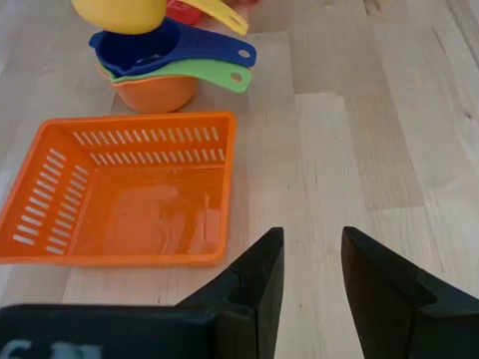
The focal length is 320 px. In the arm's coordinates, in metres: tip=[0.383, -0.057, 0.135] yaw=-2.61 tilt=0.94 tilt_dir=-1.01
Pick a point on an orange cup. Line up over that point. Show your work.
Orange cup: pixel (155, 95)
Spot straight below the gripper: (305, 320)
Offset right in the picture ≈ -0.129 m
Offset up in the picture ≈ 0.184 m
Picture right, in the arm's axes = (cos(yaw), sin(yaw)) = (cos(-2.61), sin(-2.61)) = (-0.862, -0.507)
Picture up, in the arm's axes = (-sin(yaw), cos(yaw)) = (0.507, -0.862)
Move = offset right × picture right + offset up × picture up = -0.129 × (-0.862, -0.507) + 0.184 × (0.507, -0.862) = (0.204, -0.093) m
Goal = tip + move = (0.383, -0.057) + (0.204, -0.093) = (0.587, -0.150) m
Distance to move = √(0.204² + (-0.093)²) = 0.224 m
Lined up before the move (within 0.02 m)? 0.224 ≥ 0.02, so no
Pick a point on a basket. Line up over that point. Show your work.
Basket: pixel (117, 202)
Spot straight below the gripper: (305, 320)
Offset right in the picture ≈ -0.156 m
Offset up in the picture ≈ 0.094 m
Picture right, in the arm's axes = (cos(yaw), sin(yaw)) = (cos(-2.61), sin(-2.61)) = (-0.862, -0.507)
Picture up, in the arm's axes = (-sin(yaw), cos(yaw)) = (0.507, -0.862)
Move = offset right × picture right + offset up × picture up = -0.156 × (-0.862, -0.507) + 0.094 × (0.507, -0.862) = (0.182, -0.002) m
Goal = tip + move = (0.383, -0.057) + (0.182, -0.002) = (0.565, -0.059) m
Distance to move = √(0.182² + (-0.002)²) = 0.182 m
Lined up before the move (within 0.02 m)? 0.182 ≥ 0.02, so no
